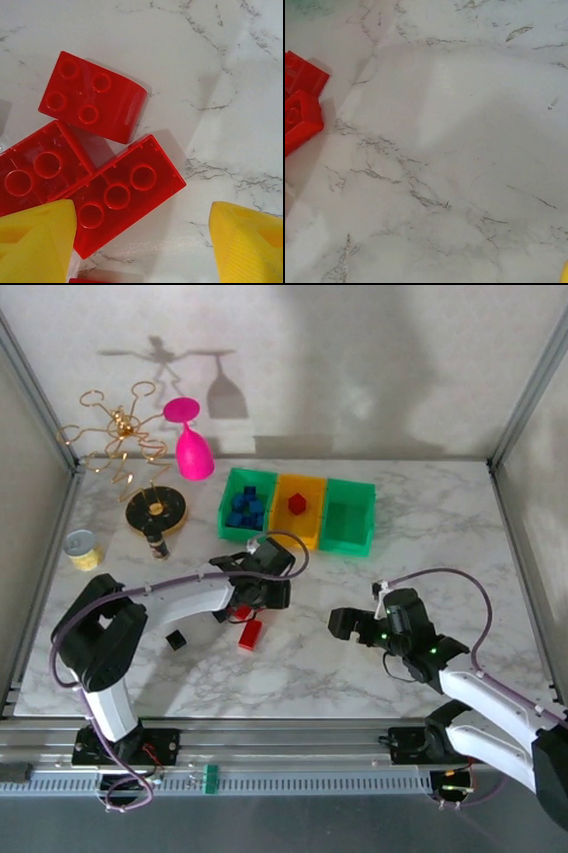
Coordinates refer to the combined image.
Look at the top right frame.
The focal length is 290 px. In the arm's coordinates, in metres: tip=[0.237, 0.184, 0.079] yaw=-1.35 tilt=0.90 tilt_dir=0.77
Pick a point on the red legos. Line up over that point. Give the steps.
Red legos: at (288, 122)
Spot straight below the gripper: (490, 266)
Gap right in the image ≈ -0.149 m
Gap up in the image ≈ 0.106 m
Image right, in the arm's axes = (cos(yaw), sin(yaw)) = (cos(-1.35), sin(-1.35)) = (0.219, -0.976)
Image up, in the arm's axes = (-sin(yaw), cos(yaw)) = (0.976, 0.219)
Move = gap right * image right + gap up * image up = -0.149 * (0.219, -0.976) + 0.106 * (0.976, 0.219) = (0.071, 0.169) m
Goal = tip + move = (0.237, 0.184) + (0.071, 0.169) = (0.308, 0.353) m
Length of the move = sqrt(0.071^2 + 0.169^2) = 0.183 m
Lined up already (within 0.02 m)? 0.183 >= 0.02, so no
